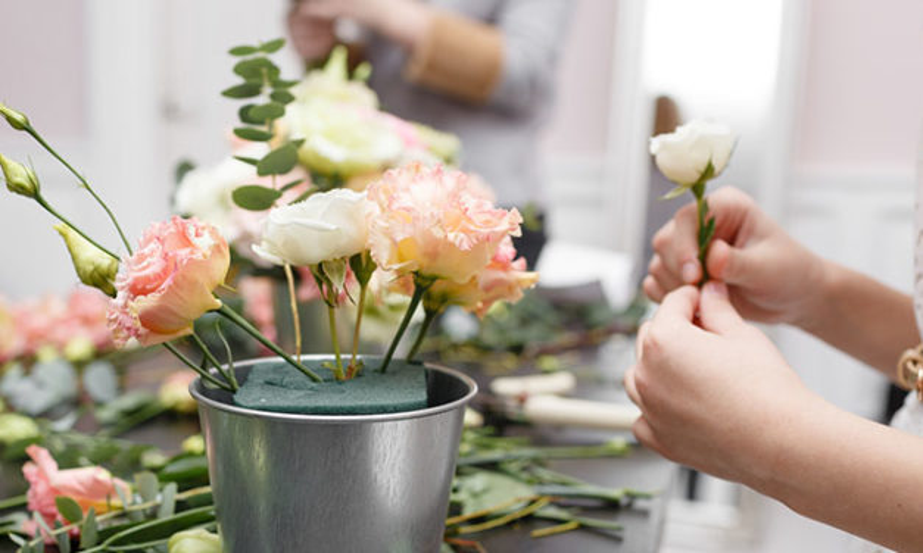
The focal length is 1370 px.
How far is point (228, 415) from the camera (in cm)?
66.9
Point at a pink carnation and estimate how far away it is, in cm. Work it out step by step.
Position in the image: (435, 224)
Edges: (370, 209), (518, 234)
Apparent size = √((518 - 370)² + (234 - 209)²) = 150 px
Actual size ≈ 7.4 cm
Depth = focal length · actual size / apparent size = 1370 · 7.4 / 150 = 67.6 cm
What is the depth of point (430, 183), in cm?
67.7
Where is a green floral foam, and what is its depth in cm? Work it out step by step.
Position in the image: (333, 393)
Edges: (237, 390), (426, 389)
Apparent size = √((426 - 237)² + (390 - 389)²) = 189 px
Actual size ≈ 9.6 cm
Depth = focal length · actual size / apparent size = 1370 · 9.6 / 189 = 69.6 cm
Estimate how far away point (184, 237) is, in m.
0.656
